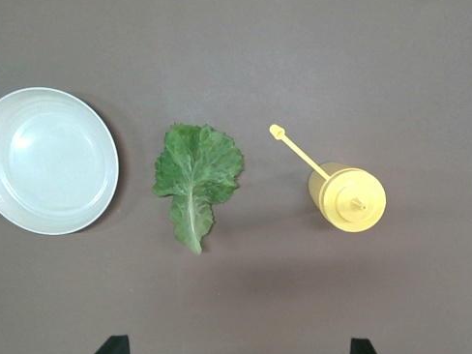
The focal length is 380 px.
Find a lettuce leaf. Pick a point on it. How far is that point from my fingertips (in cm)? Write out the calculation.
Where the fingertips would meet: pixel (243, 347), depth ~ 16.4 cm
Lettuce leaf: pixel (200, 163), depth ~ 50.9 cm
Forward = object depth - fingertip depth = 50.9 - 16.4 = 34.5 cm
Right of the fingertips ~ -8.1 cm
Down from the fingertips ~ -12.4 cm
Distance = sqrt(forward**2 + right**2 + down**2) = sqrt(34.5**2 + (-8.1)**2 + (-12.4)**2) = 37.5 cm
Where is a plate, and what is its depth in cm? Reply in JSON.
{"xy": [45, 154], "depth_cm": 52.1}
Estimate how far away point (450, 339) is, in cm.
56.3
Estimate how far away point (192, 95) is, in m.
0.509
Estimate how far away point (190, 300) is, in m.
0.560
